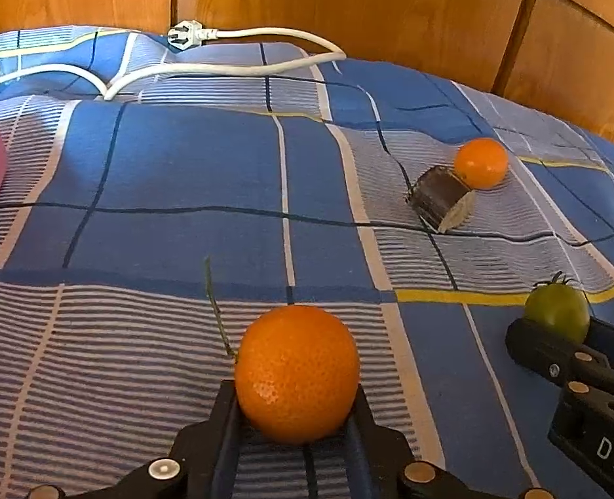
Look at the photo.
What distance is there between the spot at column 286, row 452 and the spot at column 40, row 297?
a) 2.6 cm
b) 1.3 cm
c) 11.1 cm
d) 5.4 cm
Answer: c
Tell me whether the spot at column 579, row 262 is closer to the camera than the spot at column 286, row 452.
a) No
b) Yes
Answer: a
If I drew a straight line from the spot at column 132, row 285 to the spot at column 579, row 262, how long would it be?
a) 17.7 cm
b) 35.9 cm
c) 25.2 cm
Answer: c
